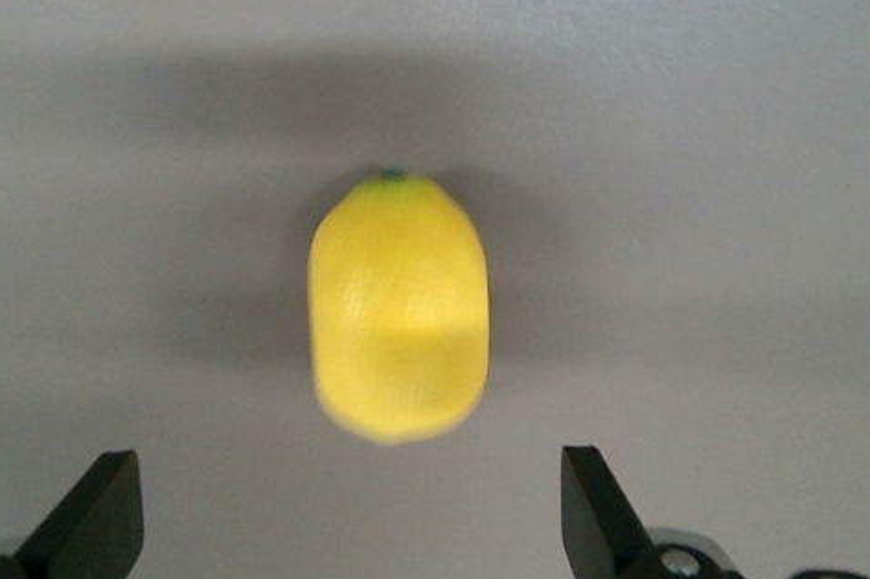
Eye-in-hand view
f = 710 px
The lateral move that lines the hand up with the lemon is 1.1 cm to the right.
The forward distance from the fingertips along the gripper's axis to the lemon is 5.0 cm.
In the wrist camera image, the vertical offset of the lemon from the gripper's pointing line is 3.6 cm up.
